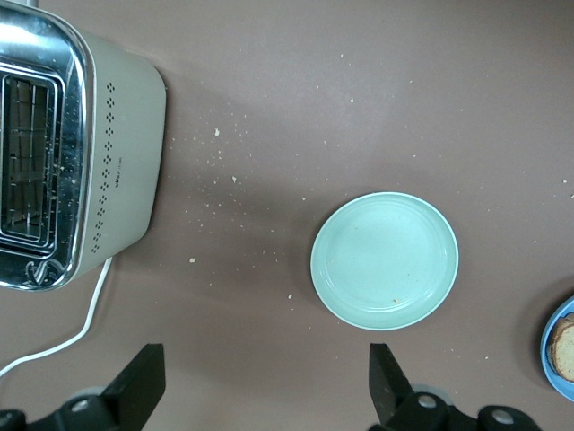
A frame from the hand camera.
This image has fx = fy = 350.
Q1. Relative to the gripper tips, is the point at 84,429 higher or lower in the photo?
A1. In the photo, the point at 84,429 appears lower than the gripper tips.

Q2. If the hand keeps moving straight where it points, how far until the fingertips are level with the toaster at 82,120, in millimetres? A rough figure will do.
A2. 135 millimeters more.

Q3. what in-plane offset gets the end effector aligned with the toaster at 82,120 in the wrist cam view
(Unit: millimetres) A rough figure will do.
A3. Go 162 millimeters left and 133 millimeters up.

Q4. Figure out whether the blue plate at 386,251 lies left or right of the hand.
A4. Easy: right.

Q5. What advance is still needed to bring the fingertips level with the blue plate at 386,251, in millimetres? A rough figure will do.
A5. 320 millimeters or so.

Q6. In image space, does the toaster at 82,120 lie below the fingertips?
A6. No.

